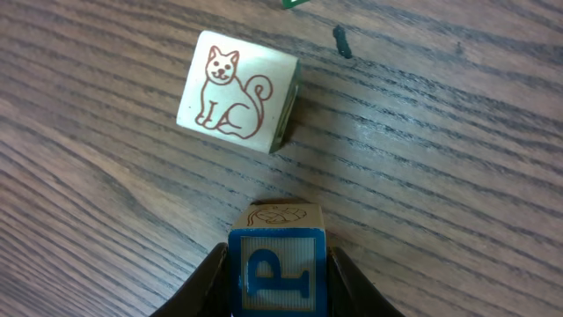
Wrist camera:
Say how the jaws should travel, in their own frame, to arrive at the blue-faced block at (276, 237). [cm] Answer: left 0.0, up 1.4, back 0.5
